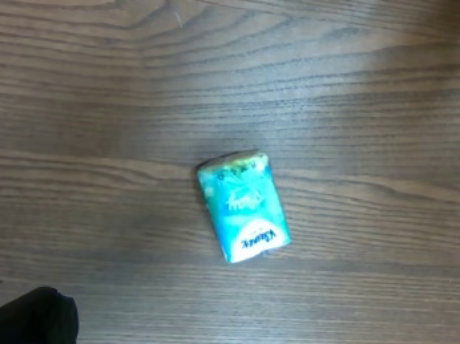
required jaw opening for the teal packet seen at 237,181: 50 millimeters
